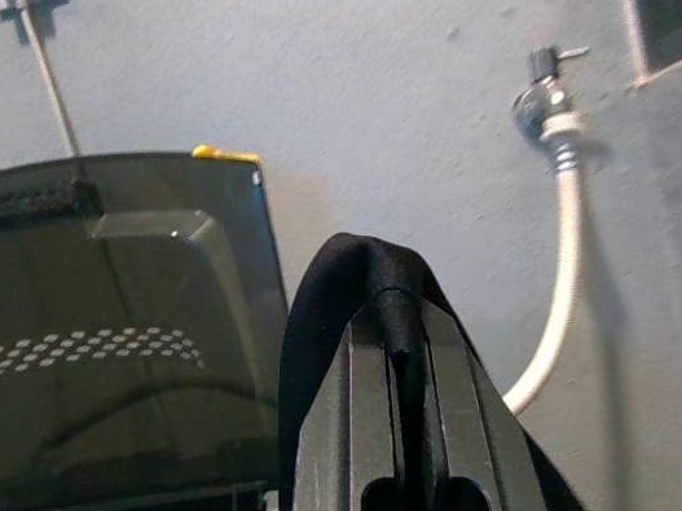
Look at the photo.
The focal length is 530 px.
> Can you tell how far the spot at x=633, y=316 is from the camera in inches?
20.7 in
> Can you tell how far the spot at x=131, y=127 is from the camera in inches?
20.2 in
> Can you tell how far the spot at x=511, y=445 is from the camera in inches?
2.8 in
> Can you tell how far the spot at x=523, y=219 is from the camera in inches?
20.2 in
